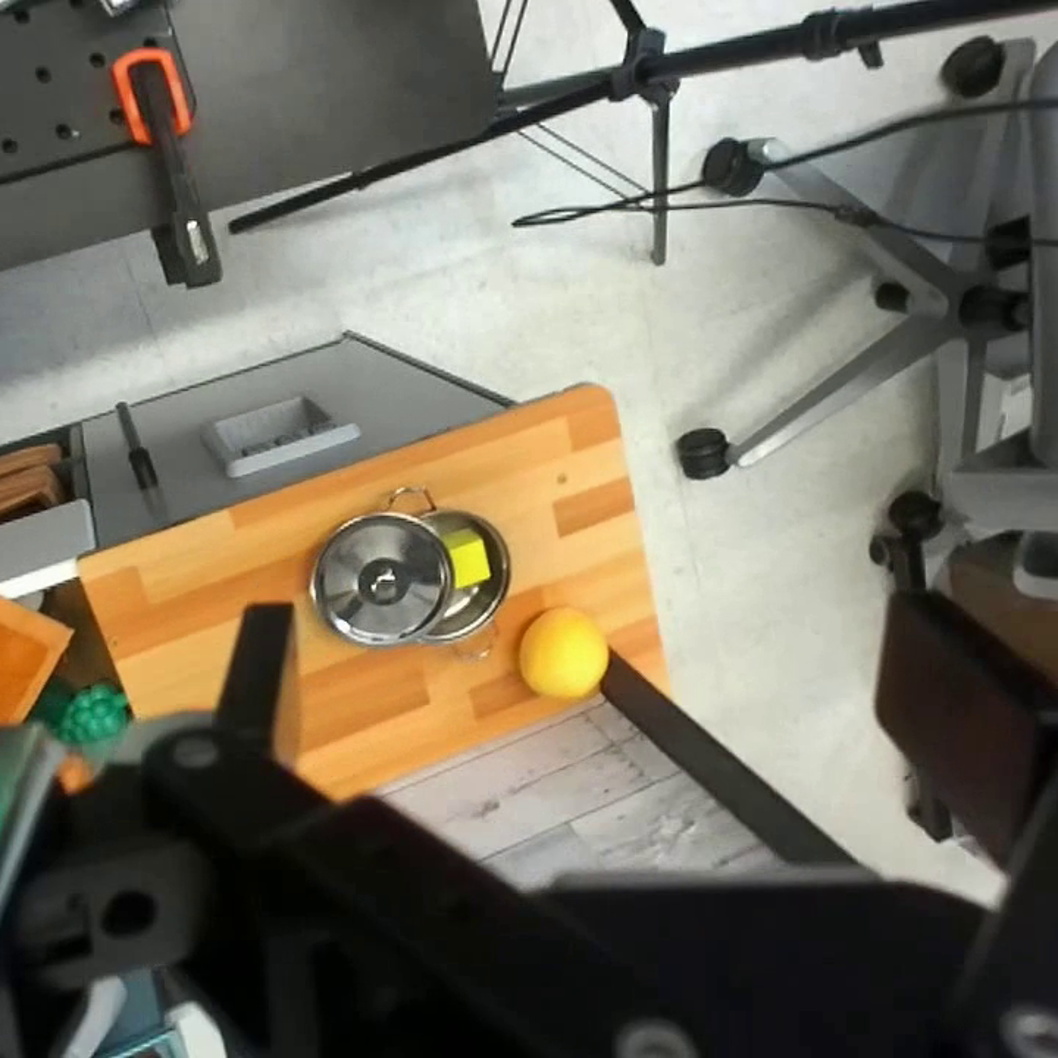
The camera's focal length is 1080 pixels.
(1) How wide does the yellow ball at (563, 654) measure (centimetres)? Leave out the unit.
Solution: 6.5
